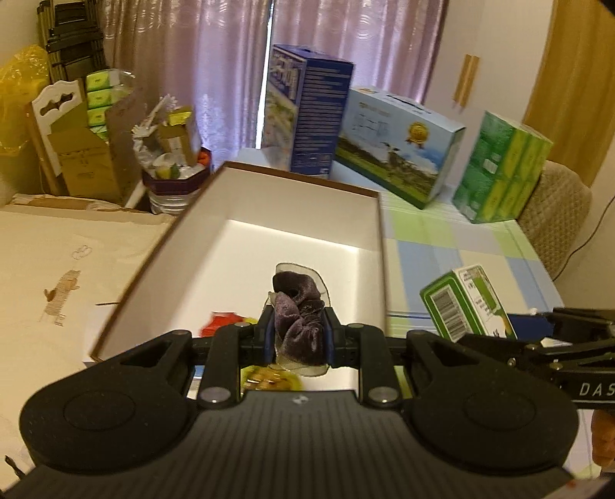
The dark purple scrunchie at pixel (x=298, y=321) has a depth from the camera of 5 in.
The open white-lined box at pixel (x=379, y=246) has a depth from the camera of 13 in.
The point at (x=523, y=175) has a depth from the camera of 22 in.
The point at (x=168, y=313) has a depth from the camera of 13 in.
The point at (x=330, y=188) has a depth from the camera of 17 in.
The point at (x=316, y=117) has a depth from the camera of 19 in.
